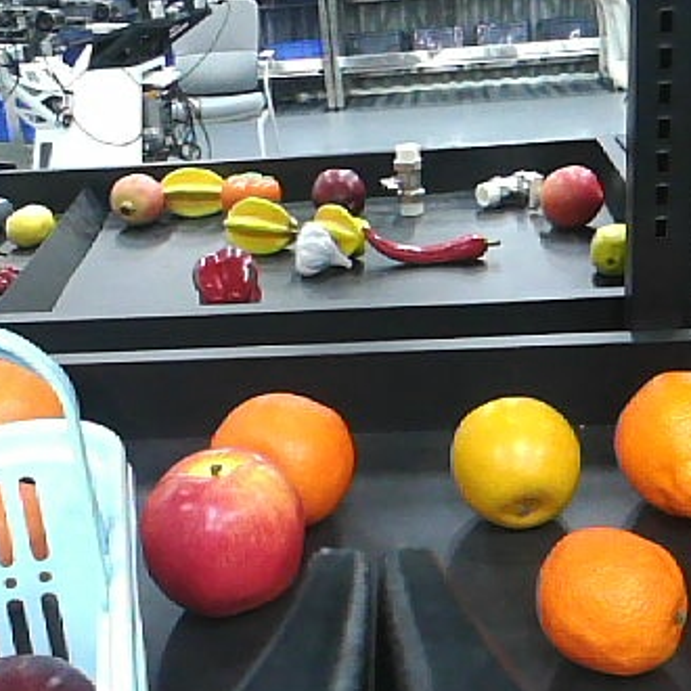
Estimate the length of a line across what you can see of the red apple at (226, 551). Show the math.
Actual size ≈ 9.7 cm
Edges: (208, 449), (238, 611)
Size in the image = sqrt((238 - 208)^2 + (611 - 449)^2) = 165 px
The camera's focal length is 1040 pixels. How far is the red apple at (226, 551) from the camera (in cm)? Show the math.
Depth = focal length * actual size / size in the image = 1040 * 9.7 / 165 = 61.1 cm
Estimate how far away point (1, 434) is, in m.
0.496
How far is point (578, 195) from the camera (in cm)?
128.5
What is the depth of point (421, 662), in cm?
9.1
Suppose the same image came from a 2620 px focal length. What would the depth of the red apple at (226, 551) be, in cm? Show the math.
Depth = focal length * actual size / size in the image = 2620 * 9.7 / 165 = 154.0 cm
